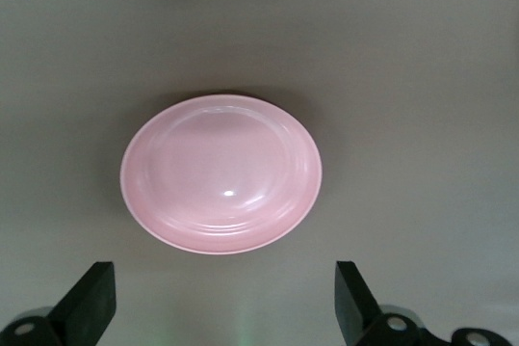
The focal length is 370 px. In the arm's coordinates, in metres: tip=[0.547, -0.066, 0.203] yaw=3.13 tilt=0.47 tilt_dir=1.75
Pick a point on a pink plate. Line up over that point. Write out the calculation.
Pink plate: at (221, 172)
Going straight down, the gripper lands at: (214, 77)
Offset right in the picture ≈ 0.000 m
Offset up in the picture ≈ -0.105 m
Picture right, in the arm's axes = (cos(yaw), sin(yaw)) = (cos(3.13), sin(3.13)) = (-1.000, 0.012)
Picture up, in the arm's axes = (-sin(yaw), cos(yaw)) = (-0.012, -1.000)
Move = offset right × picture right + offset up × picture up = 0.000 × (-1.000, 0.012) + (-0.105) × (-0.012, -1.000) = (0.001, 0.105) m
Target = tip + move = (0.547, -0.066) + (0.001, 0.105) = (0.548, 0.039) m
Length of the move = √(0.001² + 0.105²) = 0.105 m
Already lined up (within 0.02 m)? 0.105 ≥ 0.02, so no
